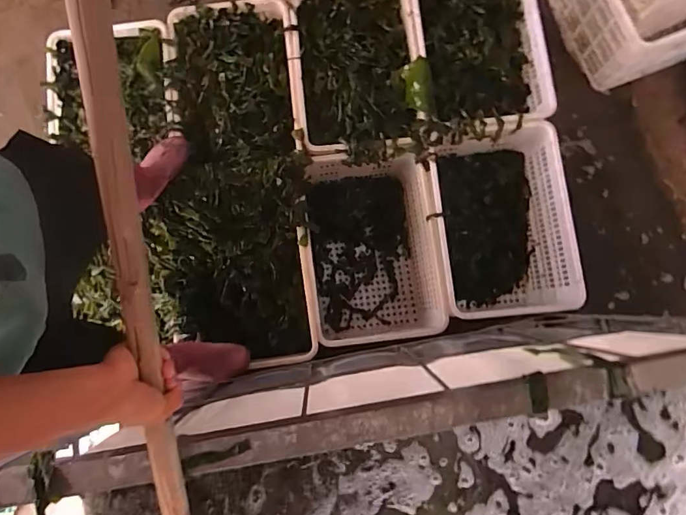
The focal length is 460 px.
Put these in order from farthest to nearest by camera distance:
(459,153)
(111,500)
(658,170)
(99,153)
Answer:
1. (658,170)
2. (459,153)
3. (111,500)
4. (99,153)

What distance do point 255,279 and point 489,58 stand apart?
37.01 inches

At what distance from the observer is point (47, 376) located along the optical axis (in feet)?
1.347

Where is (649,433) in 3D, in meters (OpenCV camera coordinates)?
(0.557, 0.320, 0.913)

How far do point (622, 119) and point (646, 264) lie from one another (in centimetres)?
49.6

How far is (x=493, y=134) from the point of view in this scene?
1.341 metres

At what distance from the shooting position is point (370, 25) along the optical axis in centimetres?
133.6

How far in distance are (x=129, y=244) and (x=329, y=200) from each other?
43.71 inches

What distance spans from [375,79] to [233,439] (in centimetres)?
107.3

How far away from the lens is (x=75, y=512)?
814 mm

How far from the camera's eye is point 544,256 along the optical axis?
148.1 cm

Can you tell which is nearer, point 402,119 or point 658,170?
point 402,119

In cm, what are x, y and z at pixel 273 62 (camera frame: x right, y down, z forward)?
(-20.4, -56.0, 130.0)

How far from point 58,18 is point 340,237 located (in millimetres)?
1291

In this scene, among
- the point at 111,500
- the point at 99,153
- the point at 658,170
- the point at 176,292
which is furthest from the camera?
the point at 658,170

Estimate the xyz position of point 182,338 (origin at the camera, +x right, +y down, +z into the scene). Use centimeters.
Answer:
(-43.3, 21.5, 121.2)

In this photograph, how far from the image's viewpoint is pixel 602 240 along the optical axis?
64.14 inches

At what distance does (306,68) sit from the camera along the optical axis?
4.296ft

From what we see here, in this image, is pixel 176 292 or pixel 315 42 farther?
pixel 315 42

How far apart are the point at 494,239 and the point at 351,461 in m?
0.868

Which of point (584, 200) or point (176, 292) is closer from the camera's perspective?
point (176, 292)

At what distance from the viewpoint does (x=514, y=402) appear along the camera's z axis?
0.625 meters

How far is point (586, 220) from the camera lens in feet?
5.382
